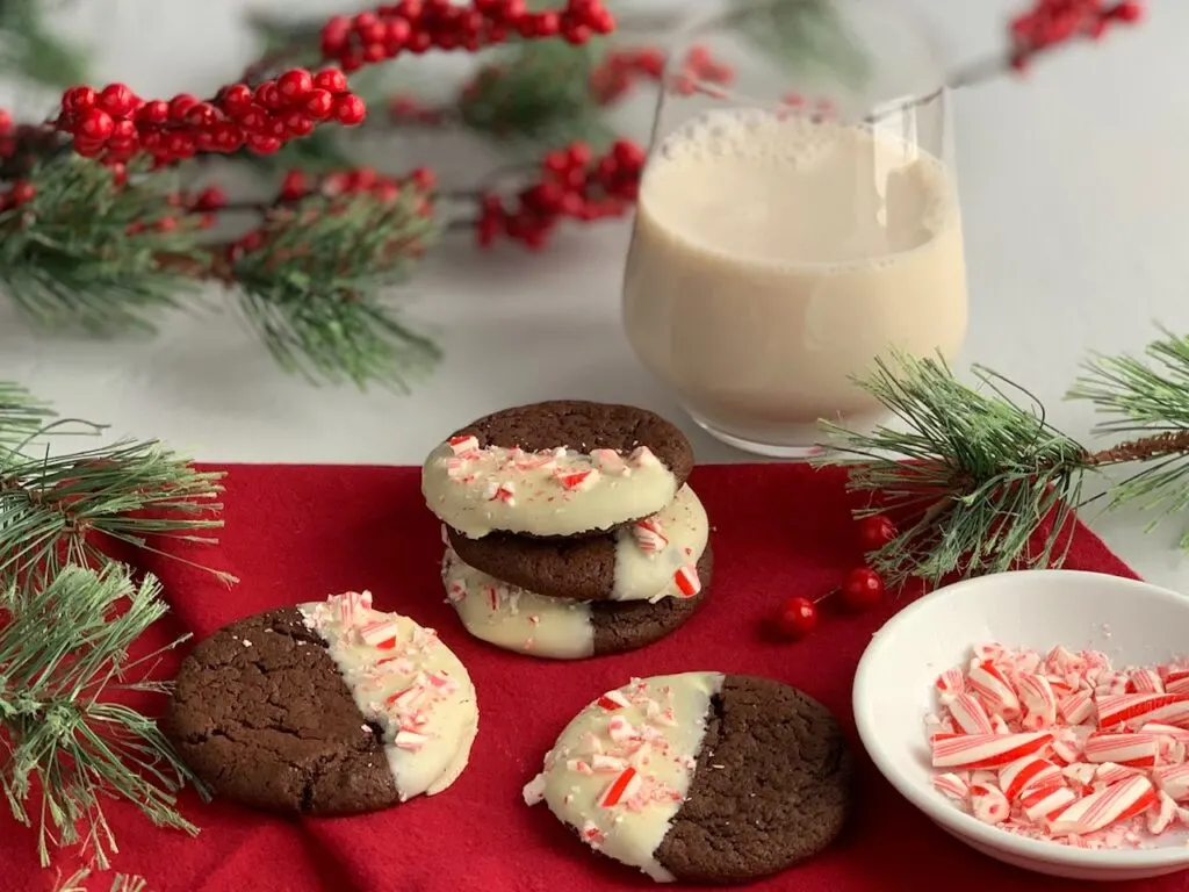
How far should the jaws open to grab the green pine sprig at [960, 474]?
Best guess: 5.4 centimetres.

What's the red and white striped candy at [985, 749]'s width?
Best guess: 0.7 centimetres.

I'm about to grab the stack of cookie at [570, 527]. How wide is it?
roughly 6.9 centimetres

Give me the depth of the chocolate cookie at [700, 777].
Estimated at 51.5 centimetres.

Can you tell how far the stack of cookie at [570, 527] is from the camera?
It's about 54.6 centimetres away.

